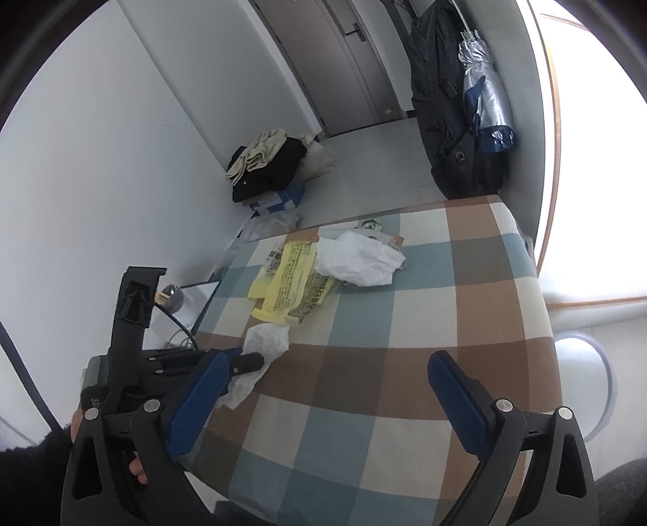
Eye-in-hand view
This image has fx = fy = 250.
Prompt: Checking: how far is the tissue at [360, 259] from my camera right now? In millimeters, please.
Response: 257 mm

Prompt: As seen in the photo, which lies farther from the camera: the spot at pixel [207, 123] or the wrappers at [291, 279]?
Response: the spot at pixel [207, 123]

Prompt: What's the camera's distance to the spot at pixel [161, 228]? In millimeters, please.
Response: 956 mm

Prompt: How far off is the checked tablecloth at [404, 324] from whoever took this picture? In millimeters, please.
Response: 226 mm

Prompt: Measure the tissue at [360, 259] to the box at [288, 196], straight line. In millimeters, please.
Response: 1300 mm

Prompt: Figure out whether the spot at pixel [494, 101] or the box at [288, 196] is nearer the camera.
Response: the spot at pixel [494, 101]

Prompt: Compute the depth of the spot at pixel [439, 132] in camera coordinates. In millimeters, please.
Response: 391 mm

